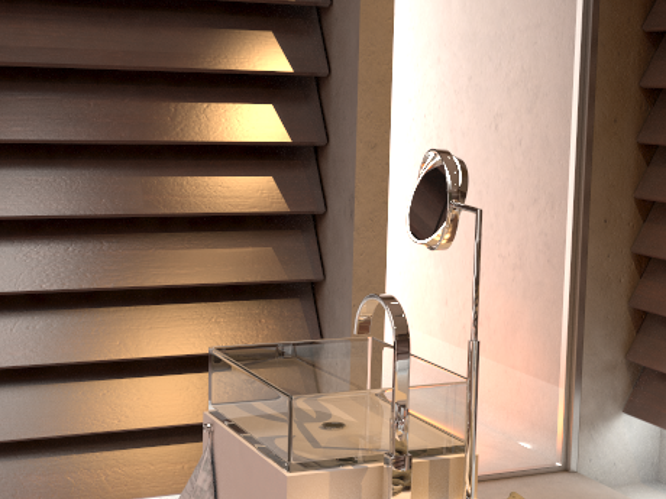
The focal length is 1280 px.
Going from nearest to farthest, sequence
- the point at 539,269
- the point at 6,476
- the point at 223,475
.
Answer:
the point at 223,475 → the point at 6,476 → the point at 539,269

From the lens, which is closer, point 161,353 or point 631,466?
point 161,353

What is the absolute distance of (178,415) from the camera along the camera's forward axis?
11.4 feet

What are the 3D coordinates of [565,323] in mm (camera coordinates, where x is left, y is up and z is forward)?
(-793, -252, 4359)

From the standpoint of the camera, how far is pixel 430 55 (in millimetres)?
4024

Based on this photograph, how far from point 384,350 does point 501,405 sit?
6.24 ft

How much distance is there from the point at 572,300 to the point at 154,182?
164cm

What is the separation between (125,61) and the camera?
3.28 m

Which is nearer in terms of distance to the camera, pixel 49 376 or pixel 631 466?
pixel 49 376

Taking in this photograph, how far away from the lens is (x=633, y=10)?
14.0 feet

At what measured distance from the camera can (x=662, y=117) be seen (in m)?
4.27

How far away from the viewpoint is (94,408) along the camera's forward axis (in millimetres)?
3394

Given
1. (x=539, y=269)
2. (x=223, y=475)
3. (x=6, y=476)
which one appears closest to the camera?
(x=223, y=475)

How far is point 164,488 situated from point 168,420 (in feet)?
0.61

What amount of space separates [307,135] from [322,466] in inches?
62.1

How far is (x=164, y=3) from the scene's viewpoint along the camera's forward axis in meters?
3.39

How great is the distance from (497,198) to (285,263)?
95cm

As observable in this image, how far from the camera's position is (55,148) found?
333cm

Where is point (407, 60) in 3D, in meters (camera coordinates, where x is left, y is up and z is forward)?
(-0.23, 0.59, 3.99)

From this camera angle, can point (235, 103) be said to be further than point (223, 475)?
Yes

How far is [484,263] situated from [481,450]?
630mm

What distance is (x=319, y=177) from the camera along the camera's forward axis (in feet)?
11.8

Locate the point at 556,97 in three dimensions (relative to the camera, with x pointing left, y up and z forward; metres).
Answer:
(-0.74, 0.50, 4.23)
